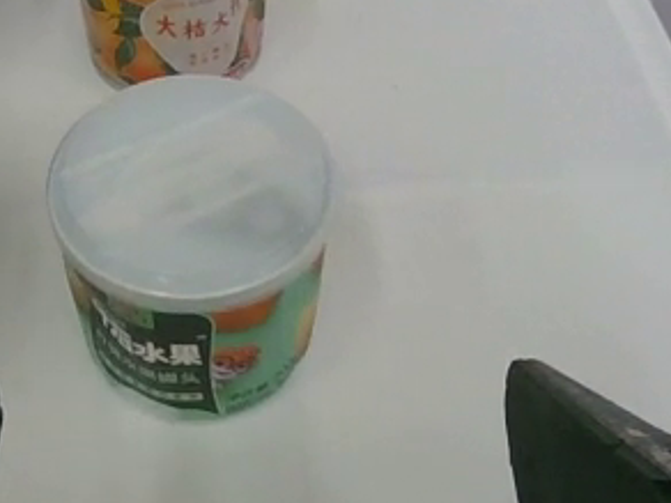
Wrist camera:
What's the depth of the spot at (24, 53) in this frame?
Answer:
326 millimeters
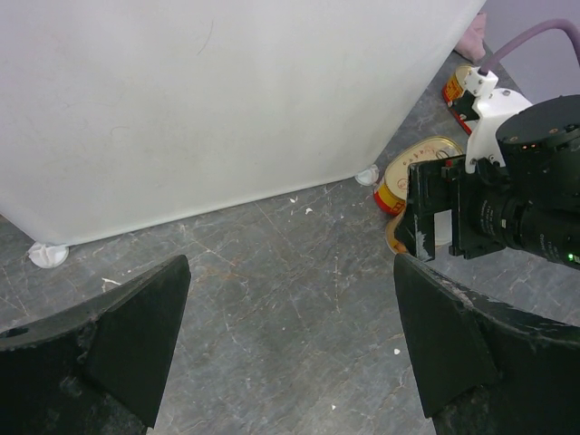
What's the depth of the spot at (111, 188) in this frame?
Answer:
321 millimeters
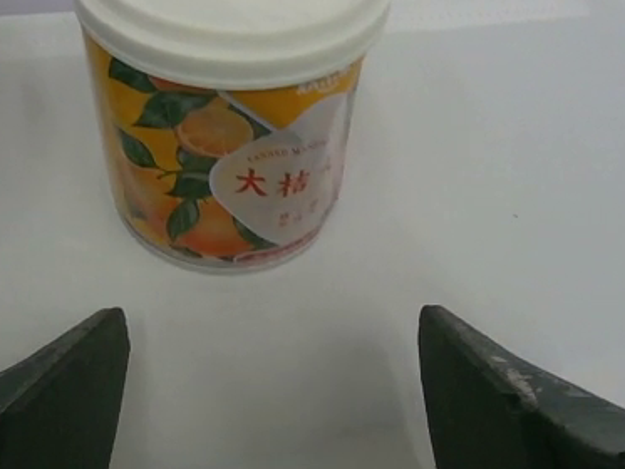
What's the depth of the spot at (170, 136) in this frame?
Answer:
134 millimeters
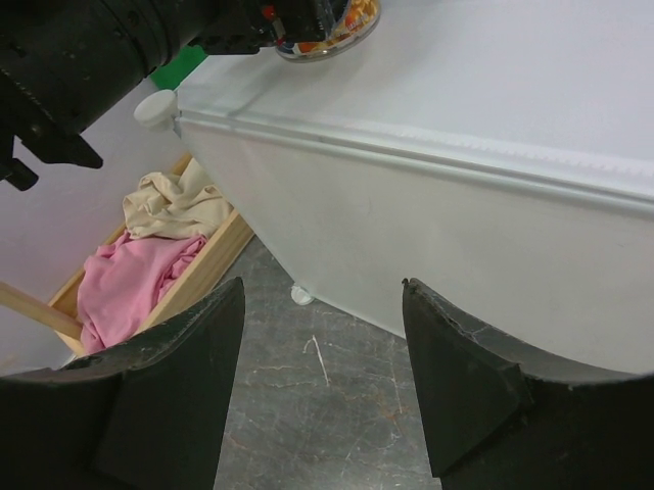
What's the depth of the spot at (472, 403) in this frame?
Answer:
79 millimeters
